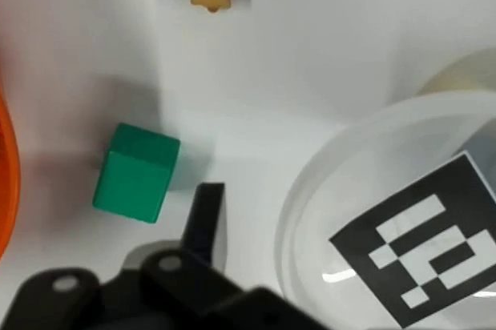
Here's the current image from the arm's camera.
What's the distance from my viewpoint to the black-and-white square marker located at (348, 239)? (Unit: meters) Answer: 0.219 m
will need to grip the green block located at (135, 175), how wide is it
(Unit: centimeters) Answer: 2.9 cm
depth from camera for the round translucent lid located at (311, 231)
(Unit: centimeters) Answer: 21.9 cm
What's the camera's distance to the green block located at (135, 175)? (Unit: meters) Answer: 0.249 m
